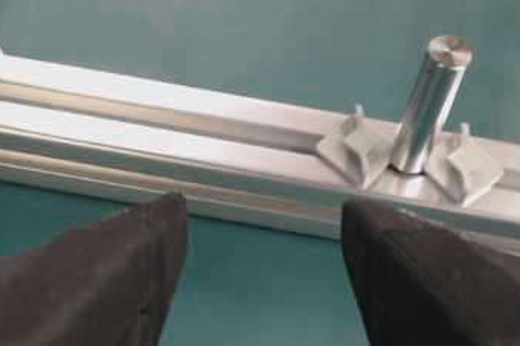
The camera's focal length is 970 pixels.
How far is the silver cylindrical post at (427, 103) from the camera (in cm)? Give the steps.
True span ≈ 1.1 cm
Endpoints: (411, 97), (448, 112)
Span in the image = √((448 - 411)² + (112 - 97)²) = 40 px
Depth = focal length × true span / span in the image = 970 × 1.1 / 40 = 26.7 cm
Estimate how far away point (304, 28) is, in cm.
37.1
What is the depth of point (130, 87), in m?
0.318
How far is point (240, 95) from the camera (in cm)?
35.2
